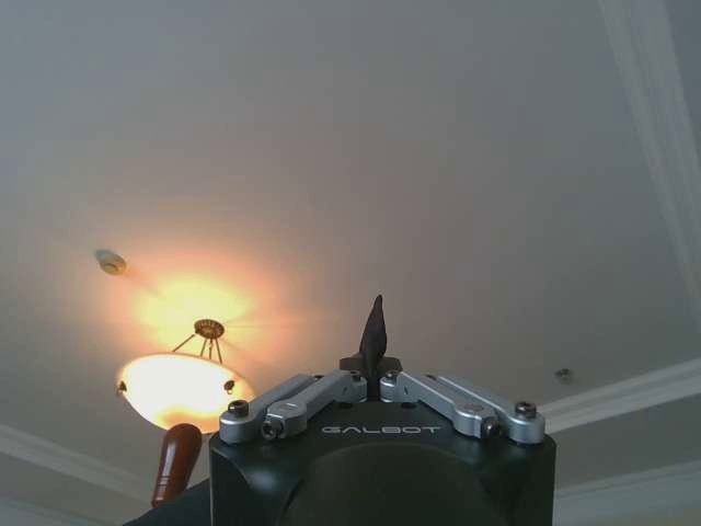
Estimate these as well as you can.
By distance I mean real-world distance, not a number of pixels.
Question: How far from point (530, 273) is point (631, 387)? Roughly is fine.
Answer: Roughly 115 cm

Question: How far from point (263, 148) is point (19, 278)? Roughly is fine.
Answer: Roughly 130 cm

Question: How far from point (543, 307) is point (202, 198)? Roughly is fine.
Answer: Roughly 153 cm

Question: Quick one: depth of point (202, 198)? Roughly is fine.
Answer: Roughly 155 cm

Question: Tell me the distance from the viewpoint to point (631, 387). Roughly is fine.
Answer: Roughly 233 cm

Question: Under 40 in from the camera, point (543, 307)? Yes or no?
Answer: No

